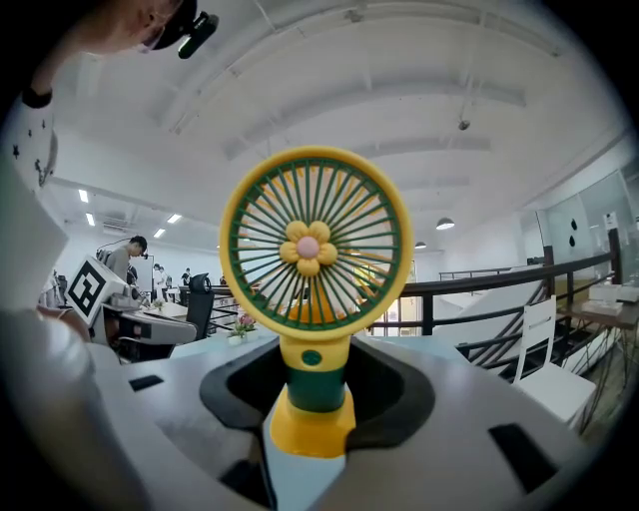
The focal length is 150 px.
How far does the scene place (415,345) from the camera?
22.40 inches

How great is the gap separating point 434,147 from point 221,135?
4.295 m

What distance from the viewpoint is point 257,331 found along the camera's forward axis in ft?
2.326

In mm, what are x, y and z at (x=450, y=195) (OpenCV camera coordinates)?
(4323, -2161, 3793)

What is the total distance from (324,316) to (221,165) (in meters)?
3.782

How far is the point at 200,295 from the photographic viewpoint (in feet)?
3.499

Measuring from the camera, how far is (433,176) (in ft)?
10.849

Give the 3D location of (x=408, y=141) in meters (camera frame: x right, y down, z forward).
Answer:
(1.927, -2.571, 2.453)

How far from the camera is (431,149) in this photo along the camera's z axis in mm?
2390

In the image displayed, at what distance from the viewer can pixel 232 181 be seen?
2945 mm

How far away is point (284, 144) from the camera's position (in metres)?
2.501

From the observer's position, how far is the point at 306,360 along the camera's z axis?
2.55 inches

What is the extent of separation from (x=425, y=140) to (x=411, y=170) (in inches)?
38.03

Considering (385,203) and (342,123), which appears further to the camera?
(342,123)

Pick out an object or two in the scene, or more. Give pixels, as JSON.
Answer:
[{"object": "yellow-and-green fan", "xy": [315, 241]}]

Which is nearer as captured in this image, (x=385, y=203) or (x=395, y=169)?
(x=385, y=203)

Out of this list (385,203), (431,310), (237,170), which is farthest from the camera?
(237,170)

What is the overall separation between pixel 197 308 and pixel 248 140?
2865 mm
